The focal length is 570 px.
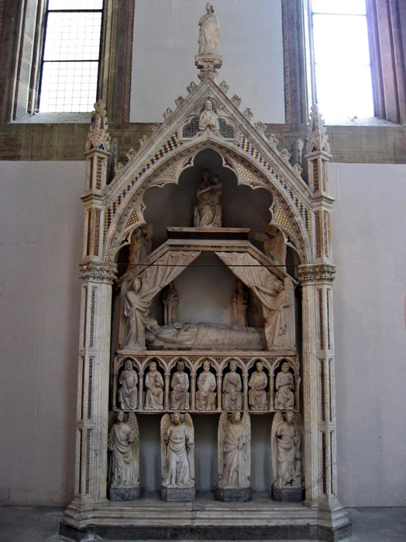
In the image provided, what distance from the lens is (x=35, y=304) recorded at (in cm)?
841

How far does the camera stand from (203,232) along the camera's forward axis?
8.01m

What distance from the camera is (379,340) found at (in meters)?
8.36

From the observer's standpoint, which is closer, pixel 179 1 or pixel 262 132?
pixel 262 132

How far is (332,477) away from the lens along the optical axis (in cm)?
693

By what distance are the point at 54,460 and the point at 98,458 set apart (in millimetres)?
1405

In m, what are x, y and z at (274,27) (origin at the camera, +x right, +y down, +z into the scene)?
(1.18, -4.01, 9.45)

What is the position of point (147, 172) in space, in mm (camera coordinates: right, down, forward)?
(-727, -1291, 7531)

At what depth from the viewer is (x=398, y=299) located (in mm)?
8484

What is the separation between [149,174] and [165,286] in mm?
1602

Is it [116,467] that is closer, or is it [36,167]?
[116,467]

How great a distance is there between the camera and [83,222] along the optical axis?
8617 mm

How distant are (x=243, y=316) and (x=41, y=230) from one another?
3.29 m

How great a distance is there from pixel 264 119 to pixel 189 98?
6.10 feet

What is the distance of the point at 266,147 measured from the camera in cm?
759

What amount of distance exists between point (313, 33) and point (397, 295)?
4768 mm

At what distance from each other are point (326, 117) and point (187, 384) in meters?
5.07

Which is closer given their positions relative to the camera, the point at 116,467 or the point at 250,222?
the point at 116,467

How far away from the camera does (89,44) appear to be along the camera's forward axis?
9977 millimetres

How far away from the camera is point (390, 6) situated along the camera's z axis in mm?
9656

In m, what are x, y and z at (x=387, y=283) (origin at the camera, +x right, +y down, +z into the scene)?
(2.73, 0.18, 8.52)
